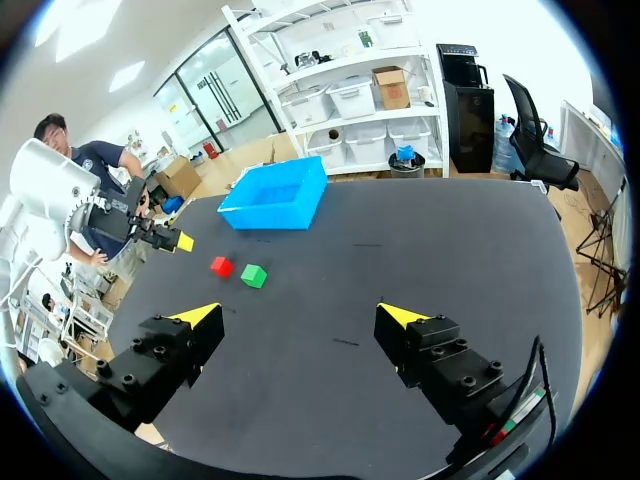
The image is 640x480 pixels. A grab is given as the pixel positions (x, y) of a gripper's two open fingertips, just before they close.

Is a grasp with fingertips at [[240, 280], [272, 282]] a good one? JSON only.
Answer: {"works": true}

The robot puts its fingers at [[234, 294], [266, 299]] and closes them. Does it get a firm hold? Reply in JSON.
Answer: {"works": false, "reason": "misses"}

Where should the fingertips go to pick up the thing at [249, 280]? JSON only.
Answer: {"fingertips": [[241, 292], [272, 264]]}

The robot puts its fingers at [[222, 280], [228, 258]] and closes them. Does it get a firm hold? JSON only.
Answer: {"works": true}

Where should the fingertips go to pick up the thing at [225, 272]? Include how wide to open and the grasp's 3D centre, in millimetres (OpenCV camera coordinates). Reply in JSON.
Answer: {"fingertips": [[215, 279], [233, 258]], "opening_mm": 59, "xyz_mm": [-178, 75, 422]}

